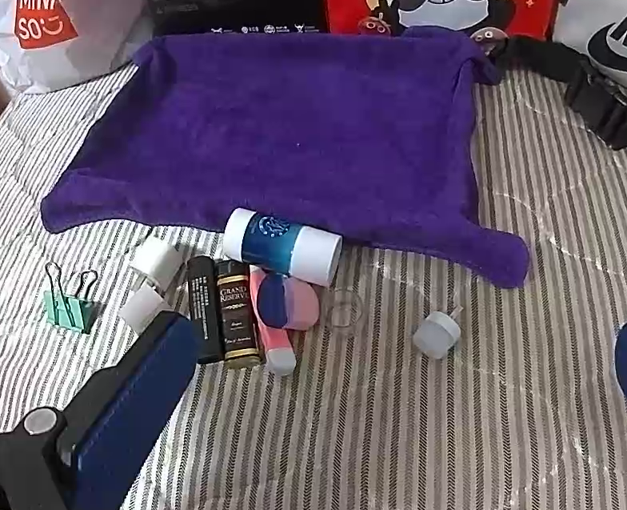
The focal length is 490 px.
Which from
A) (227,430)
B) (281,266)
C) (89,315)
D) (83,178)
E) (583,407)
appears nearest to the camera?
(583,407)

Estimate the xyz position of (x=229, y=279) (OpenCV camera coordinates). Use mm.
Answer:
(-59, 18, 343)

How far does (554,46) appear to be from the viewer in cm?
40.0

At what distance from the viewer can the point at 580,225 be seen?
1.063 feet

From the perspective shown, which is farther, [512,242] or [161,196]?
[161,196]

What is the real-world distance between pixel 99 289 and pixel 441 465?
0.918 feet

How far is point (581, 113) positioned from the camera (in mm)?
375

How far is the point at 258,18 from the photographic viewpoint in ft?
1.593

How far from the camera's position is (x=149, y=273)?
340mm

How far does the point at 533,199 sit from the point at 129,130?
36.9 centimetres

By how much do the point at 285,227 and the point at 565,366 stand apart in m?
0.201

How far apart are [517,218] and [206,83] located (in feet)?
1.090

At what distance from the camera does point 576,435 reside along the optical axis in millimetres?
250

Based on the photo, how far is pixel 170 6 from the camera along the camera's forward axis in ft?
1.594

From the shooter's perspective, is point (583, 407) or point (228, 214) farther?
point (228, 214)

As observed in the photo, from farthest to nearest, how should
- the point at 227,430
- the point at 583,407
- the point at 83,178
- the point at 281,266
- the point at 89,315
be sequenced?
the point at 83,178, the point at 89,315, the point at 281,266, the point at 227,430, the point at 583,407

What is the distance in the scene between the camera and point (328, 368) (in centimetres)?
30.6

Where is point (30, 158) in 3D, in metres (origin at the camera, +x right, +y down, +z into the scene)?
(-0.322, -0.092, 0.480)

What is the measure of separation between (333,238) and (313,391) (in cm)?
9.9

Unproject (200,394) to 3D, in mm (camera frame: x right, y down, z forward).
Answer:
(-76, 92, 310)

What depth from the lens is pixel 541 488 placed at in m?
0.238

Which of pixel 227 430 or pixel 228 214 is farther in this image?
pixel 228 214

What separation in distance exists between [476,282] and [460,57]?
20.9 centimetres
